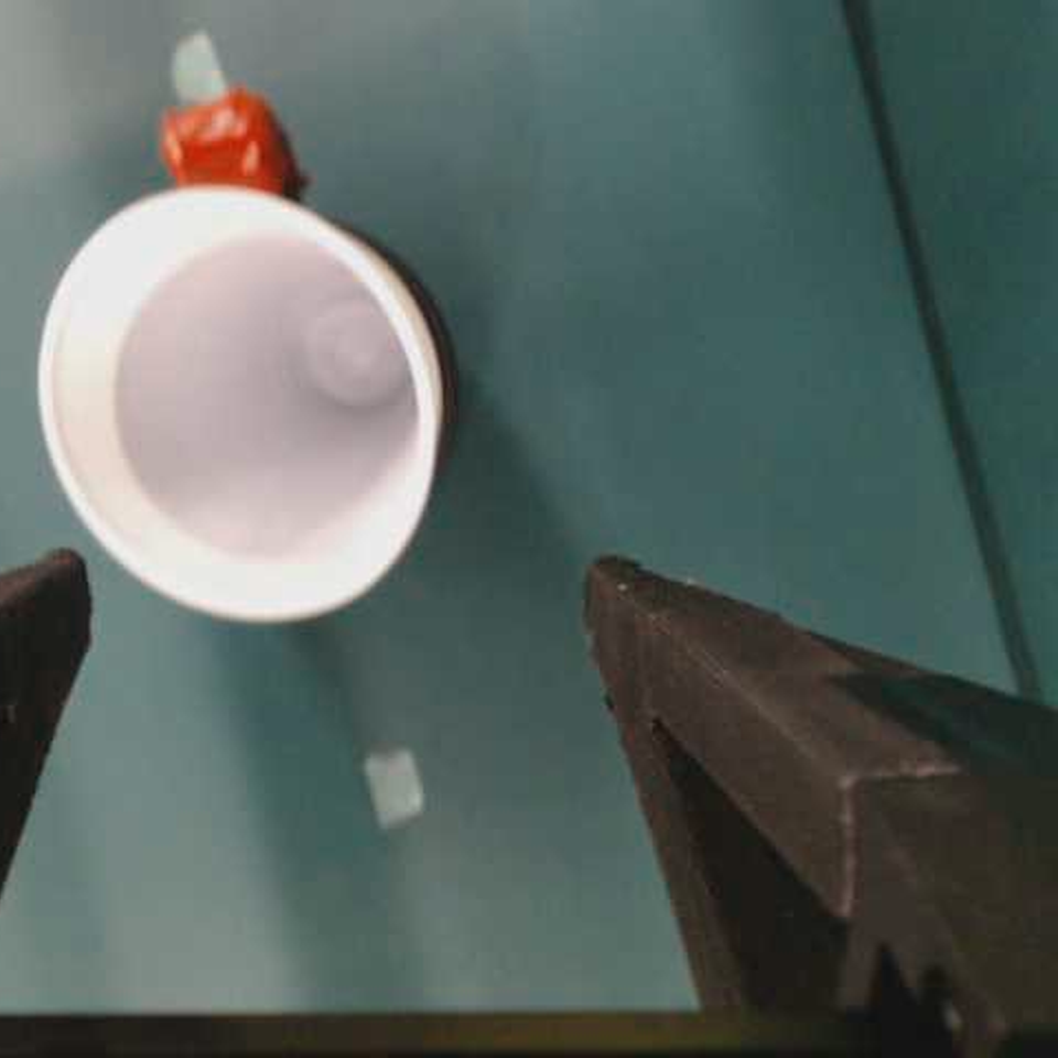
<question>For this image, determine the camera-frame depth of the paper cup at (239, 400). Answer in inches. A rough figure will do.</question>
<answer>Roughly 12 inches.</answer>
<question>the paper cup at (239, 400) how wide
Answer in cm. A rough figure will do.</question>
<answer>Probably around 8 centimeters.</answer>
